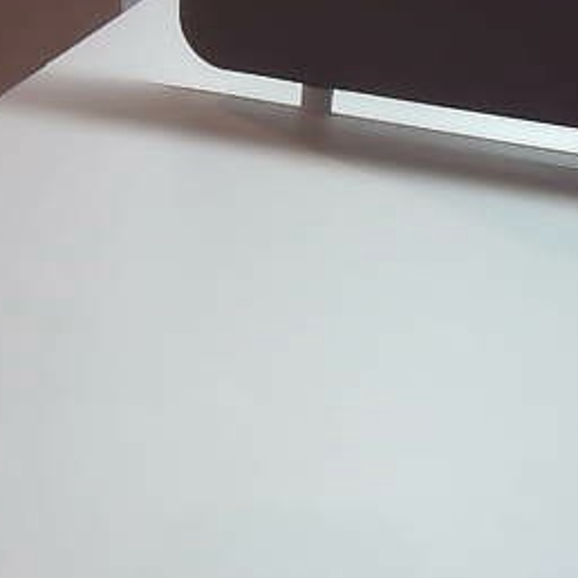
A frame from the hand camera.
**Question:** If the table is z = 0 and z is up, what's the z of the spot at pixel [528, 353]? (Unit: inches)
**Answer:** about 0.0 inches

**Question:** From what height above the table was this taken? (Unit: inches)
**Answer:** about 8.7 inches

